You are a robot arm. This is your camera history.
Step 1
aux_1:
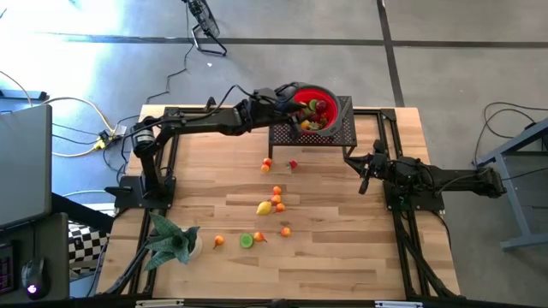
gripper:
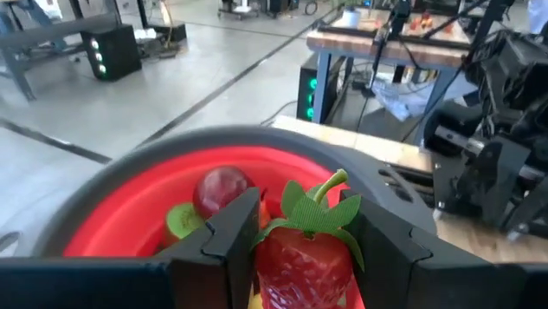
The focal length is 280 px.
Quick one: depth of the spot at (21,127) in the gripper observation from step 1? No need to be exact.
84 in.

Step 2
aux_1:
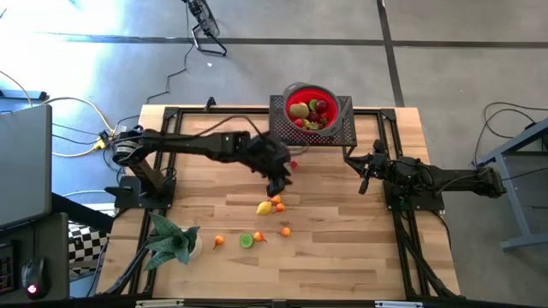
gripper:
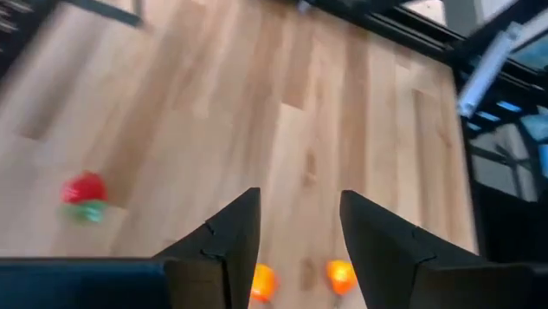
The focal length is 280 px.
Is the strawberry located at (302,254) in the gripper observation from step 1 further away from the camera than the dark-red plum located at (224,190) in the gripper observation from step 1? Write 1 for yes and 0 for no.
0

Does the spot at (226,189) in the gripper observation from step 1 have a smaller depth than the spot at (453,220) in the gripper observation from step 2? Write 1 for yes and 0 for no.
1

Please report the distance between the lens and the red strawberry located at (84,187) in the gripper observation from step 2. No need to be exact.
9 in.

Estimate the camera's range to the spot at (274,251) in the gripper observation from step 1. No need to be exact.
3 in.

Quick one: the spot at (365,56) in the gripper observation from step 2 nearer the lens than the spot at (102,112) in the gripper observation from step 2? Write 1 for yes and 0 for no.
0

